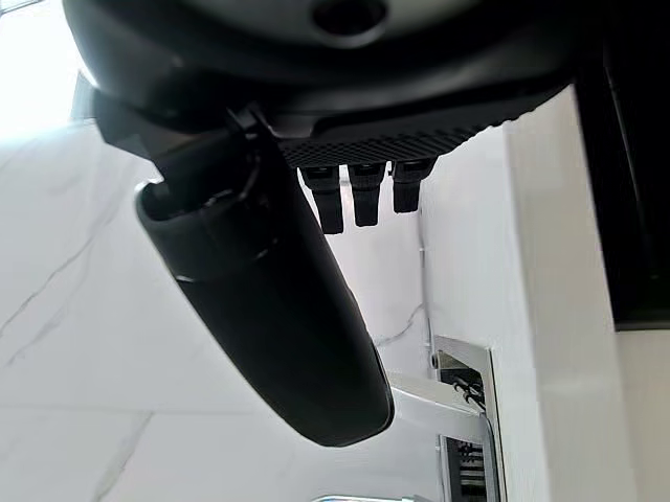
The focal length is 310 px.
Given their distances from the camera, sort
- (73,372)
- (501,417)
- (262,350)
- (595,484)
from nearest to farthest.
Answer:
1. (262,350)
2. (595,484)
3. (501,417)
4. (73,372)

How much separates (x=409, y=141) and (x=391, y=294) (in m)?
0.609

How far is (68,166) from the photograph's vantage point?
0.860 meters

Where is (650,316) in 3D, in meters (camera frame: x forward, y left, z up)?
(0.167, -0.170, -0.029)

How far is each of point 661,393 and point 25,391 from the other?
3.558 feet

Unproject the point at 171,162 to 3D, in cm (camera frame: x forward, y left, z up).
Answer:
(5.5, 2.8, 1.7)

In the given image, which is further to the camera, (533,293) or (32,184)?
(32,184)

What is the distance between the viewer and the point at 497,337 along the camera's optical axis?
22.3 centimetres

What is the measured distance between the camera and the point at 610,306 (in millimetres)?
168

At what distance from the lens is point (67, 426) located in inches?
27.48

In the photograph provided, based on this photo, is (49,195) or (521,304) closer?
(521,304)

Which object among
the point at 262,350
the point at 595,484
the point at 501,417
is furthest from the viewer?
the point at 501,417

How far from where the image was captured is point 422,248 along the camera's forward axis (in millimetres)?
673

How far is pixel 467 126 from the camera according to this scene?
0.063 metres

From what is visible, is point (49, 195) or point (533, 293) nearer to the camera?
point (533, 293)

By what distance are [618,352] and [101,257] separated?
3.130 feet

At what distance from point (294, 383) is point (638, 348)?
0.618 ft

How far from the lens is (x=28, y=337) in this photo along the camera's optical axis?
76.1 centimetres

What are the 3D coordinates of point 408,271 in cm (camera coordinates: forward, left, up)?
(66.9, -15.9, -2.0)

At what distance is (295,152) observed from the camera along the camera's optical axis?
0.249 ft

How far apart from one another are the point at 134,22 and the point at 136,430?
2.754 feet

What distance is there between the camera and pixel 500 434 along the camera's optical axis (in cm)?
23.8

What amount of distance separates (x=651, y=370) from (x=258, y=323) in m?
0.205
